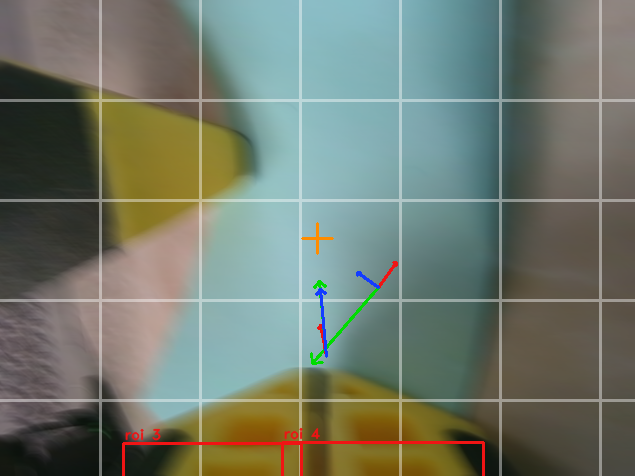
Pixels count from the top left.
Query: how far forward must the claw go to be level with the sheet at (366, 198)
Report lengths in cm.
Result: The sheet at (366, 198): 0.6 cm.
